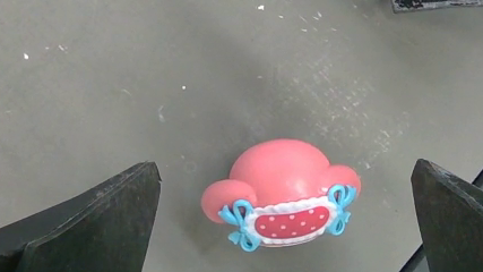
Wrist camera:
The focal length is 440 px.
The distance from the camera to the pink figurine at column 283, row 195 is 14.9 centimetres.
